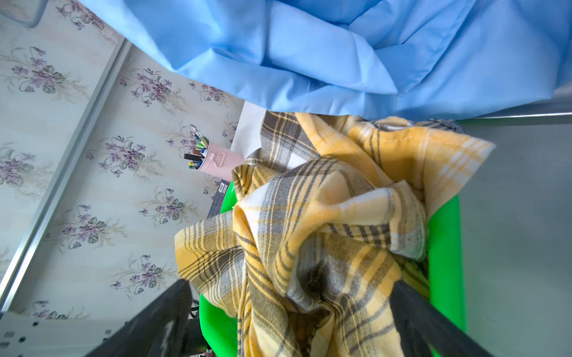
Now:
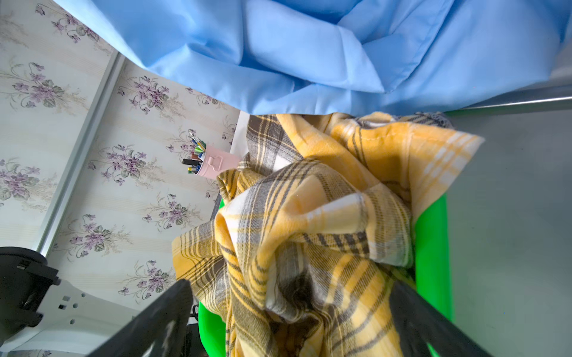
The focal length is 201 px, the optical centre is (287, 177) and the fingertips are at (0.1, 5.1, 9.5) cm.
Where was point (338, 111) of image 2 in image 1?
[352, 113]
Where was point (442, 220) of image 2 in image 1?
[456, 217]
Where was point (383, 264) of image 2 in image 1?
[399, 255]
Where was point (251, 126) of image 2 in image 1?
[267, 124]
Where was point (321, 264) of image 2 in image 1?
[340, 255]
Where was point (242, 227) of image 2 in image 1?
[264, 218]
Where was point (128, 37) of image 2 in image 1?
[159, 41]
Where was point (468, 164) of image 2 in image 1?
[480, 167]
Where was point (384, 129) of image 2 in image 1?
[402, 132]
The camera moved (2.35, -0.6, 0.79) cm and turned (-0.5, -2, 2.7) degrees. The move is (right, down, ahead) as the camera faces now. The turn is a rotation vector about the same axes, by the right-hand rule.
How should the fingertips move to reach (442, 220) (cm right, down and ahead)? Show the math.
Same point in image 1: (456, 217)
Lens distortion: small
Without the rotation = (456, 217) rotated by (0.5, 2, -2.7) degrees = (470, 208)
Disparity in x = 470 - 442 = 28 px
Pixels from centre = 470 - 287 = 183 px
Depth = (focal length * move right - pixels from centre * move ahead) / disparity = (201 * 2.35 - 183 * 0.79) / 28 = (472.35 - 144.57) / 28 = 327.78 / 28 = 11.7 cm
Right of the camera = (x - centre x) * depth / focal length = (442 - 287) * 11.7 / 201 = 9.0 cm
Down from the camera = (y - centre y) * depth / focal length = (220 - 177) * 11.7 / 201 = 2.5 cm
From the fingertips = (right, down, depth) - fingertips = (9.0, 2.5, 11.7) - (0.1, 5.1, 9.5) = (8.9, -2.6, 2.2) cm
Would the fingertips close on that exact spot? no
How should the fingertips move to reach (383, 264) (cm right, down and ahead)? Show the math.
Same point in image 1: (399, 255)
Lens distortion: small
Without the rotation = (399, 255) rotated by (0.5, 2, -2.7) degrees = (412, 249)
Disparity in x = 412 - 383 = 29 px
Pixels from centre = 412 - 287 = 125 px
Depth = (focal length * move right - pixels from centre * move ahead) / disparity = (201 * 2.35 - 125 * 0.79) / 29 = (472.35 - 98.75) / 29 = 373.6 / 29 = 12.9 cm
Right of the camera: about 6.1 cm
Down from the camera: about 5.2 cm
From the fingertips = (right, down, depth) - fingertips = (6.1, 5.2, 12.9) - (0.1, 5.1, 9.5) = (6.0, 0.1, 3.4) cm
Would the fingertips close on that exact spot? no
